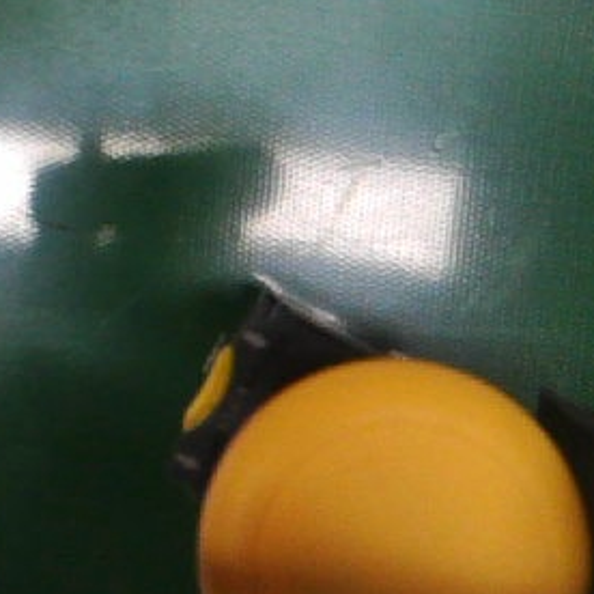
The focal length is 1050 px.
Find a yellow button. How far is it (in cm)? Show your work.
Position in the image: (399, 549)
Endpoints: (199, 559), (588, 559)
Apparent size = 588 - 199 = 389 px
True size ≈ 4.0 cm
Distance = focal length * true size / apparent size = 1050 * 4.0 / 389 = 10.8 cm
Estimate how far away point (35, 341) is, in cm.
17.3
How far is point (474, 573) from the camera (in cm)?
10.6
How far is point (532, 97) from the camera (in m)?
0.18
